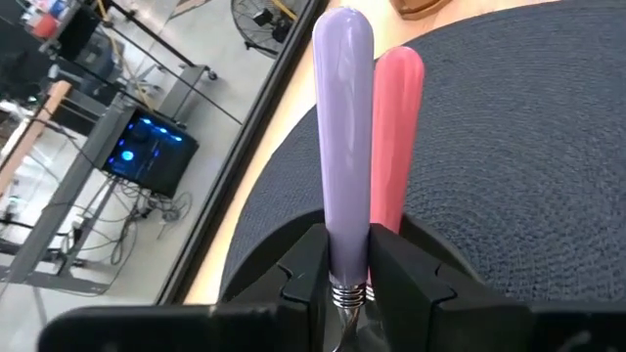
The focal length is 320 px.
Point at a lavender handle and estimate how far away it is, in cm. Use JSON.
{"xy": [342, 30], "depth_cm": 7.5}
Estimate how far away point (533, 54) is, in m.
0.203
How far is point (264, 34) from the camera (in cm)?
166.6
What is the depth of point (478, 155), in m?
0.196
